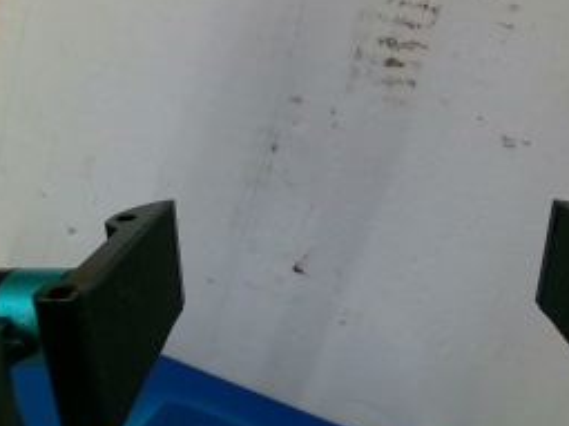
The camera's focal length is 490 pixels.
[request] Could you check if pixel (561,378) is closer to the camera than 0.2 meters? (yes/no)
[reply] No.
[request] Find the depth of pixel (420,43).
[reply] About 0.277 meters.
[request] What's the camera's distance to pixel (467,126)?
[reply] About 0.275 meters.
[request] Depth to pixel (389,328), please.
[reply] About 0.294 meters.
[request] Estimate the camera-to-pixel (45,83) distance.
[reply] About 0.332 meters.
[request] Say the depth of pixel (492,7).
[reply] About 0.267 meters.
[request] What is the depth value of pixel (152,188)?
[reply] About 0.321 meters.
